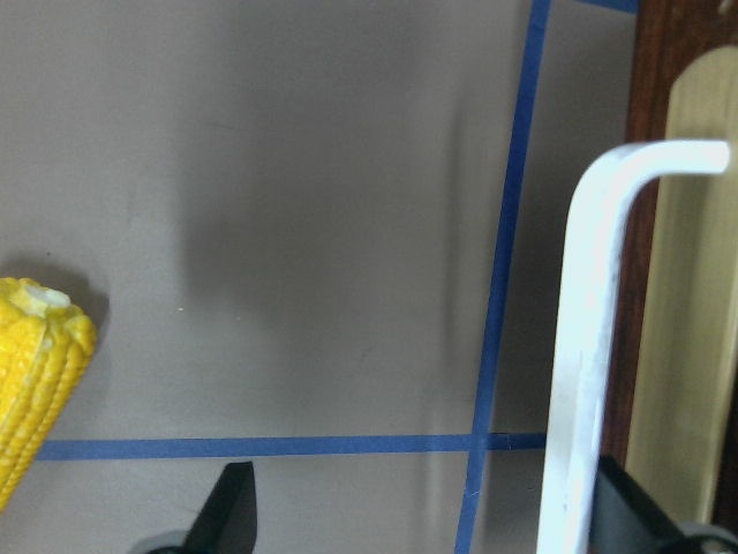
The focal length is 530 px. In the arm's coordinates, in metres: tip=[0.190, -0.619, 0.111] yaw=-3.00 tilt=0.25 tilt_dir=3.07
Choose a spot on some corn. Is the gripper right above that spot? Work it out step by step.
Corn: at (47, 335)
Spot straight below the gripper: (341, 356)
Error right in the image: about -0.118 m
Error up in the image: about 0.032 m
Image right, in the arm's axes = (cos(yaw), sin(yaw)) = (cos(-3.00), sin(-3.00)) = (-0.990, -0.141)
Image up, in the arm's axes = (-sin(yaw), cos(yaw)) = (0.141, -0.990)
Move = error right * image right + error up * image up = -0.118 * (-0.990, -0.141) + 0.032 * (0.141, -0.990) = (0.121, -0.015) m
New position = tip + move = (0.190, -0.619) + (0.121, -0.015) = (0.311, -0.634) m
Distance to move = sqrt(0.121^2 + (-0.015)^2) = 0.122 m
Lined up (within 0.02 m)? 0.122 >= 0.02, so no
